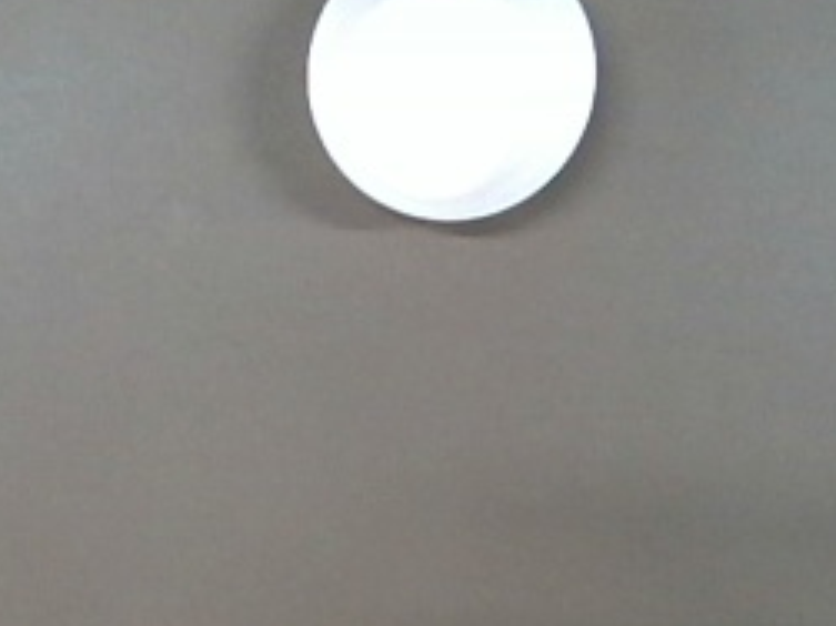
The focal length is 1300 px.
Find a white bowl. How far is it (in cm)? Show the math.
Pixel: (454, 54)
Edges: (323, 10), (576, 136)
Apparent size = √((576 - 323)² + (136 - 10)²) = 283 px
Real size ≈ 12.3 cm
Distance from the camera = focal length · real size / apparent size = 1300 · 12.3 / 283 = 56.5 cm
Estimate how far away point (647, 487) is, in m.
0.597
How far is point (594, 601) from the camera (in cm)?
60.4
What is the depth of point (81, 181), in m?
0.590
